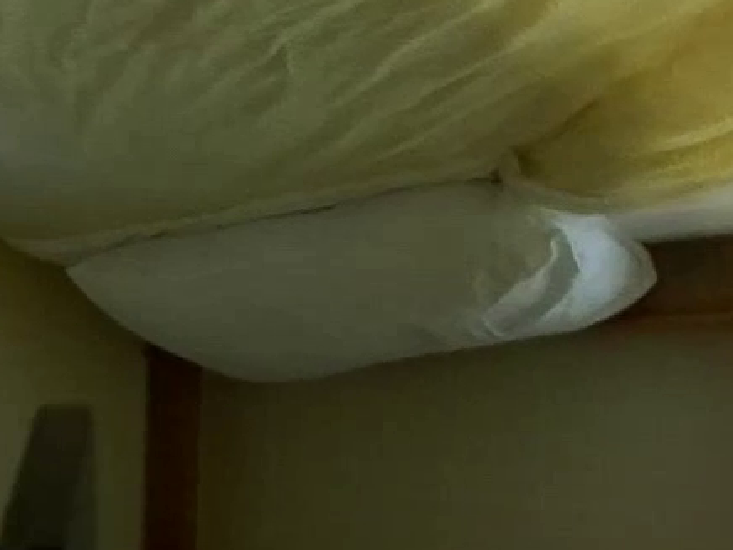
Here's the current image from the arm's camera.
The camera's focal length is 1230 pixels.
How much greater is the camera distance to the point at 409,512 than to the point at 493,172?
A: 0.39 m B: 0.18 m
Answer:
A
Need depth of the point at 503,298 from the camera.
A: 1.39 m B: 2.72 m
Answer:
A
Which is the more distant of the point at 543,126 and the point at 632,438?
A: the point at 543,126 B: the point at 632,438
Answer:
B
So how far away from us is the point at 611,406 in this picture?
A: 0.77 m B: 1.65 m C: 0.53 m D: 1.13 m
Answer:
B
How far does the point at 454,169 lie from the point of view of this shot?
A: 1.32 m B: 0.57 m C: 0.87 m D: 2.00 m
Answer:
A
